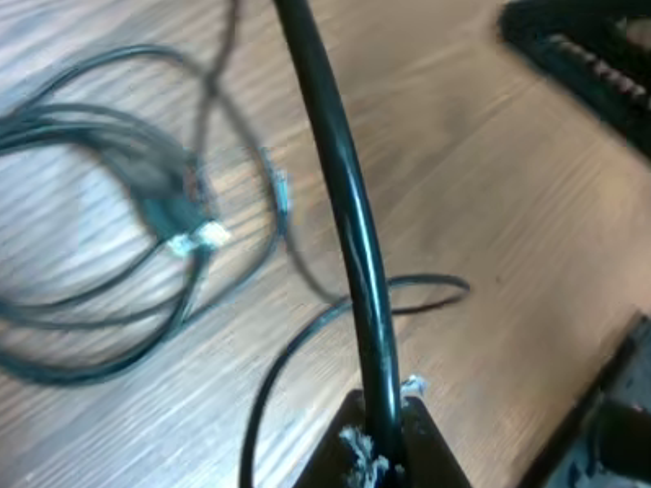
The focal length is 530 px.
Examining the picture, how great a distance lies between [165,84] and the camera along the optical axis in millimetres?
331

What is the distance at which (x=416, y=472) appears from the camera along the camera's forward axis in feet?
0.211

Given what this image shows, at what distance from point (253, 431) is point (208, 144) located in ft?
0.609

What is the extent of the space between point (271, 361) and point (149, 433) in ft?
0.268

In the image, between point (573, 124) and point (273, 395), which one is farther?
point (573, 124)

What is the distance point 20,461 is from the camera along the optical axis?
0.969ft

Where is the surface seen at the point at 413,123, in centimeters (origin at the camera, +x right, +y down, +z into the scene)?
(7.0, -9.6, 41.4)

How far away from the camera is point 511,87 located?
0.466 metres

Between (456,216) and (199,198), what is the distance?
0.683 feet

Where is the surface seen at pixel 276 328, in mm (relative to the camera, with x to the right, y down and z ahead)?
(-31, 56, 360)

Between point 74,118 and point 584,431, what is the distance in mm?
474

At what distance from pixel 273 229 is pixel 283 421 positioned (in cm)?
12.8

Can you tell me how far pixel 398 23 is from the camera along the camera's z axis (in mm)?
410

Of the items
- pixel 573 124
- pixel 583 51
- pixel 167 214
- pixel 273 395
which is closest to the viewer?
pixel 583 51

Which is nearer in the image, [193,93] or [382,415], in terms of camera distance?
[382,415]

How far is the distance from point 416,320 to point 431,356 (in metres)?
0.033

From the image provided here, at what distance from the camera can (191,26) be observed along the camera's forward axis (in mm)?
338

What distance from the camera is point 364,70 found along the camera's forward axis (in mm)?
395

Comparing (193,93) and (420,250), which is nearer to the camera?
(193,93)

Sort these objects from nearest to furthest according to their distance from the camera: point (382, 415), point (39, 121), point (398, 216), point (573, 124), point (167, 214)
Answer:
point (382, 415), point (39, 121), point (167, 214), point (398, 216), point (573, 124)

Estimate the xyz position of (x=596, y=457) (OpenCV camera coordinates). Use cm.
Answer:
(24.4, 19.3, 45.2)

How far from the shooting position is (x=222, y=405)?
1.125 feet

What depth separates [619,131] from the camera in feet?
0.587
